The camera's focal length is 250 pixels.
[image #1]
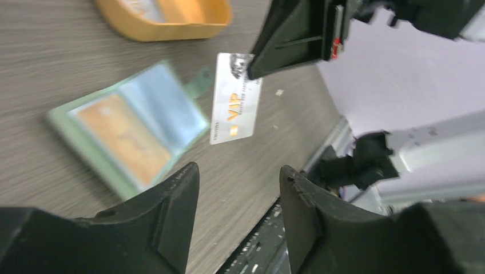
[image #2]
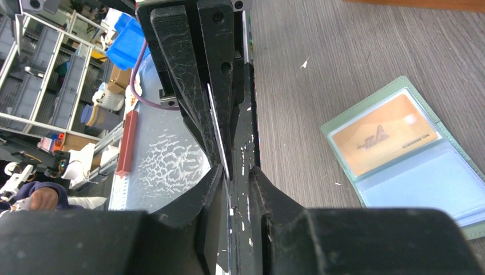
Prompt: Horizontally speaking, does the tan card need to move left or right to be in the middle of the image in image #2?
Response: left

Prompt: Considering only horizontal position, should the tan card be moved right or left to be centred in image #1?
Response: right

